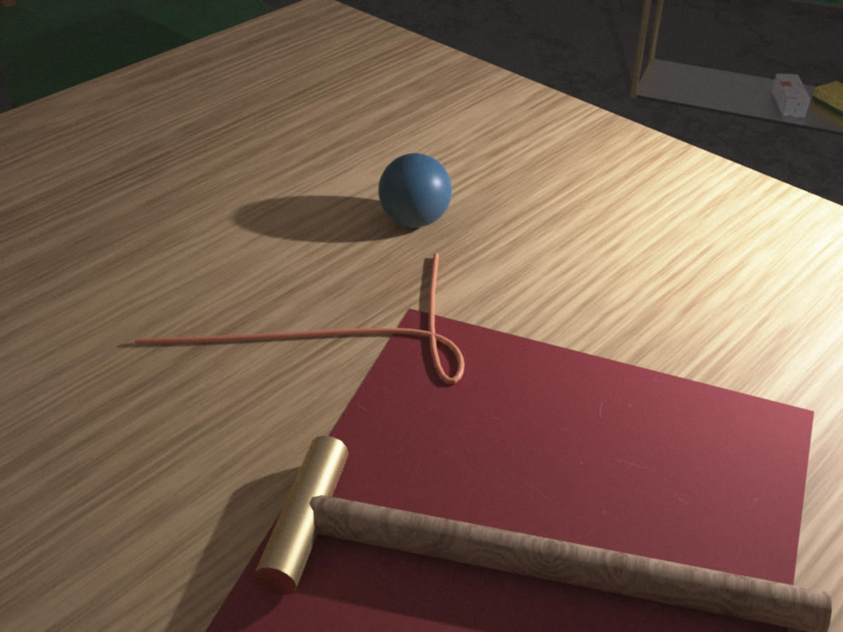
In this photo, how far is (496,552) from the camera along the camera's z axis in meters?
0.604

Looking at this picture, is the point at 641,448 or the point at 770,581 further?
the point at 641,448

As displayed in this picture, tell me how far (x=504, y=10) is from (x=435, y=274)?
7.114 feet

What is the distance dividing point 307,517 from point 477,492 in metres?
0.119

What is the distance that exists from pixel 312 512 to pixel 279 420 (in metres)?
0.111

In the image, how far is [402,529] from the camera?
24.19 inches

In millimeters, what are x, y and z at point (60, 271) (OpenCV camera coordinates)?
(-312, -38, 854)

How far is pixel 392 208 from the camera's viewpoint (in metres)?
0.875

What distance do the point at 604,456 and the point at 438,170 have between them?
311 mm

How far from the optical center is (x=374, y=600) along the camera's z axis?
0.602 meters

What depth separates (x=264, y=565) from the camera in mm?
591

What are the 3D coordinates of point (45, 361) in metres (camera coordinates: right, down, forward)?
(-0.291, 0.035, 0.766)

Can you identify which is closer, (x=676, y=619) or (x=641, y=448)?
(x=676, y=619)

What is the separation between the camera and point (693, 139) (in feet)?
7.473

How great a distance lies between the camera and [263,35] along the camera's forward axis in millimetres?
1225

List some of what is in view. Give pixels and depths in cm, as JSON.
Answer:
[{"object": "ball", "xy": [414, 190], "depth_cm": 86.2}]

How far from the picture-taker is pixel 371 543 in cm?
62.2

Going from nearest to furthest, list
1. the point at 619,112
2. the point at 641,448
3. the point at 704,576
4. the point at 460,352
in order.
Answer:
the point at 704,576 → the point at 641,448 → the point at 460,352 → the point at 619,112
